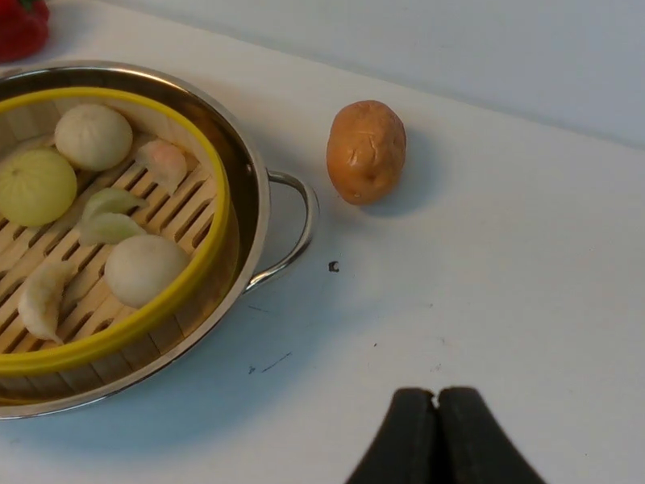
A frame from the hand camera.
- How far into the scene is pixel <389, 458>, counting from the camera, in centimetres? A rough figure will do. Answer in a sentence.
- Along the camera's viewing axis, pixel <389, 458> is 9 centimetres out.
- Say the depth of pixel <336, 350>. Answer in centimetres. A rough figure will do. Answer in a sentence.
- Pixel <336, 350> has a depth from the camera of 52 centimetres.
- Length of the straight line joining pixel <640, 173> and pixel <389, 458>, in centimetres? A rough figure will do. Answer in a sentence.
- Between pixel <640, 173> and pixel <389, 458>, the distance is 58 centimetres.
